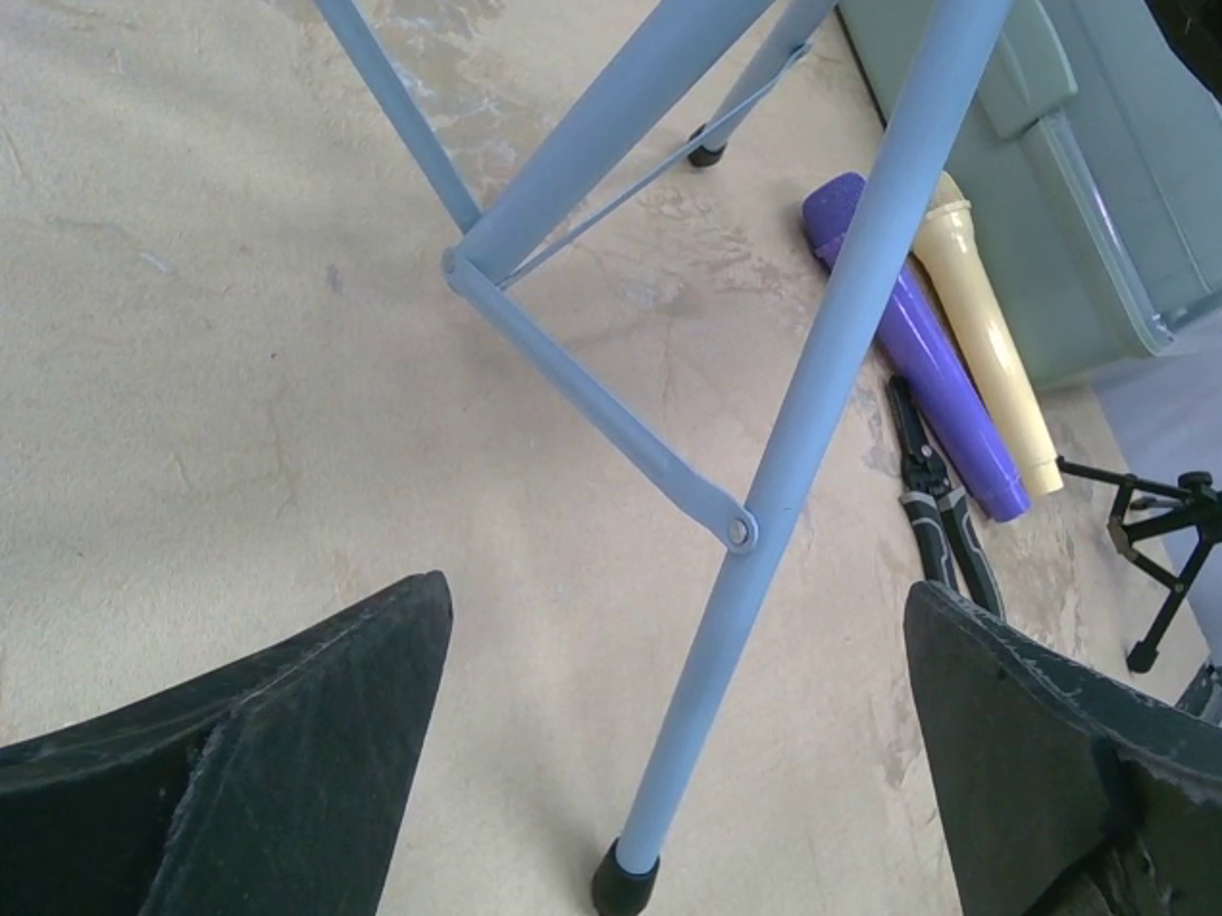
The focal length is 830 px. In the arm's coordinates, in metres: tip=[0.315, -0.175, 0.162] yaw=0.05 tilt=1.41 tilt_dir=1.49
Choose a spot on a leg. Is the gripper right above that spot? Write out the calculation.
Leg: pixel (720, 632)
Where the gripper would land: (382, 733)
Offset right in the image ≈ 0.050 m
Offset up in the image ≈ 0.017 m
Image right, in the arm's axes = (cos(yaw), sin(yaw)) = (cos(0.05), sin(0.05)) = (0.999, 0.050)
Image up, in the arm's axes = (-sin(yaw), cos(yaw)) = (-0.050, 0.999)
Move = offset right × image right + offset up × image up = 0.050 × (0.999, 0.050) + 0.017 × (-0.050, 0.999) = (0.049, 0.019) m
New position = tip + move = (0.315, -0.175) + (0.049, 0.019) = (0.364, -0.156) m
Distance to move = √(0.049² + 0.019²) = 0.053 m
Lined up (within 0.02 m)? 0.053 ≥ 0.02, so no
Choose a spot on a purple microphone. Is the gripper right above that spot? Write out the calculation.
Purple microphone: pixel (913, 339)
Where the gripper would land: (382, 733)
Offset right in the image ≈ 0.253 m
Offset up in the image ≈ 0.258 m
Image right, in the arm's axes = (cos(yaw), sin(yaw)) = (cos(0.05), sin(0.05)) = (0.999, 0.050)
Image up, in the arm's axes = (-sin(yaw), cos(yaw)) = (-0.050, 0.999)
Move = offset right × image right + offset up × image up = 0.253 × (0.999, 0.050) + 0.258 × (-0.050, 0.999) = (0.240, 0.270) m
New position = tip + move = (0.315, -0.175) + (0.240, 0.270) = (0.555, 0.095) m
Distance to move = √(0.240² + 0.270²) = 0.361 m
Lined up (within 0.02 m)? 0.361 ≥ 0.02, so no
